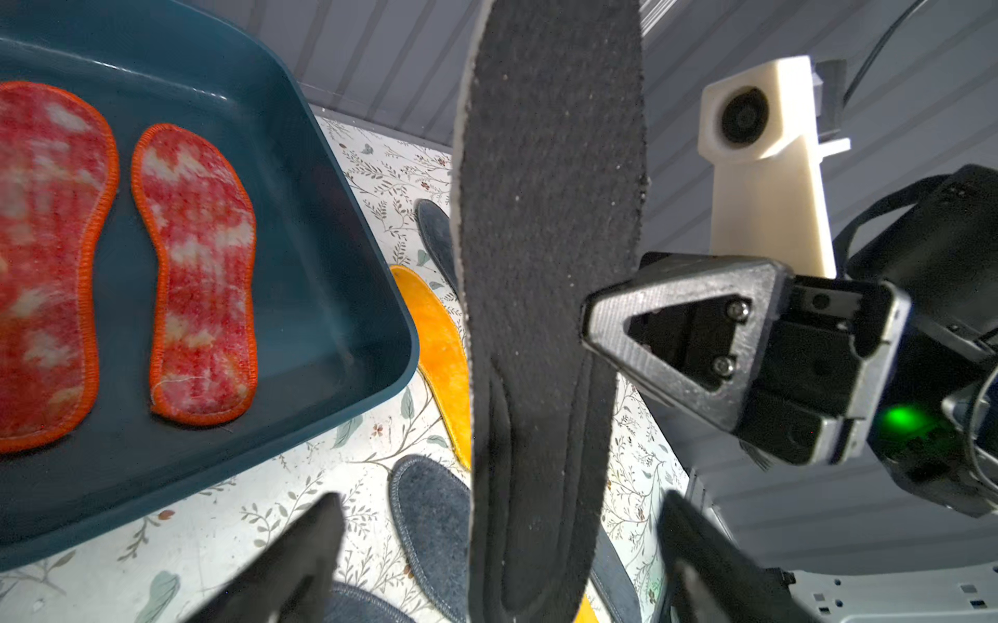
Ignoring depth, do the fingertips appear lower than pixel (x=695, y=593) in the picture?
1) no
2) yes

1

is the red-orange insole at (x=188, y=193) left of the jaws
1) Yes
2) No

1

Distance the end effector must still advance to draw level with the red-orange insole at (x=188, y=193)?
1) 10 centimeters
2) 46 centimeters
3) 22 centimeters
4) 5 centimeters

3

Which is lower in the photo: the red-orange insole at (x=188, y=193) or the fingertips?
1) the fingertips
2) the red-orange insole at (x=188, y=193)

1

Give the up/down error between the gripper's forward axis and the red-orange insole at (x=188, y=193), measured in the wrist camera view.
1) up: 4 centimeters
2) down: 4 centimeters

1

